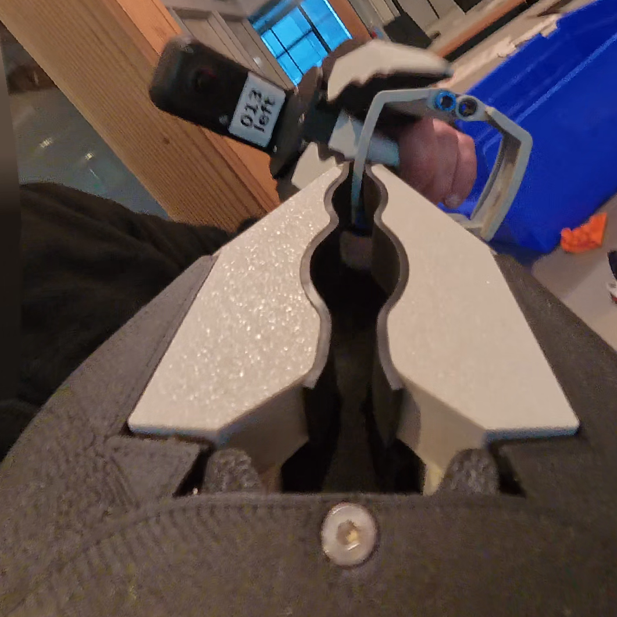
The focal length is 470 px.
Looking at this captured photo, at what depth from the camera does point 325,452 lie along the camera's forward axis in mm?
321

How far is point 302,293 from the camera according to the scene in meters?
0.087

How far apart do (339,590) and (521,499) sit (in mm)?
22

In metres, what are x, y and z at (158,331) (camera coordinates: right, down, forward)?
(-0.024, 0.002, 0.083)

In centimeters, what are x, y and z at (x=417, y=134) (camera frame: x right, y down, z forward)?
(6.2, -9.9, 24.5)

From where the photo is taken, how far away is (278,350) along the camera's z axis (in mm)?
78

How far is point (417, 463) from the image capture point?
0.929 ft

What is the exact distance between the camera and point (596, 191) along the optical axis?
0.331m

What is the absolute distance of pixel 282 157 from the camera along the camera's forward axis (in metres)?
0.274

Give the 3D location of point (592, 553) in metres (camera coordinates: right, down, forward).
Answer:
(0.030, 0.024, 0.052)

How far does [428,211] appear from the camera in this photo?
10.4cm

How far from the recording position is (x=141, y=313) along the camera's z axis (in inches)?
3.38

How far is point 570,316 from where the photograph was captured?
79mm

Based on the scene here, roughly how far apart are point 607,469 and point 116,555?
0.058m
